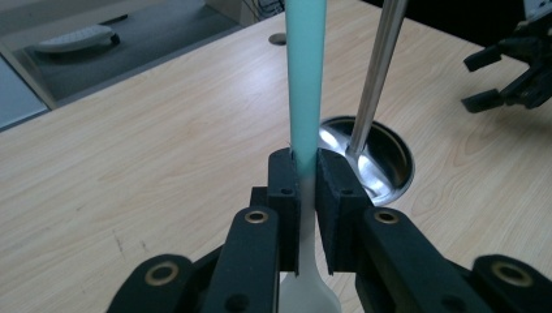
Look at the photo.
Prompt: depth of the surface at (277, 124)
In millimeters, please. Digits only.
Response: 402

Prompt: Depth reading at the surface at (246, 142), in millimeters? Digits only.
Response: 383

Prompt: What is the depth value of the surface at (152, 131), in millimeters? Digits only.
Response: 400

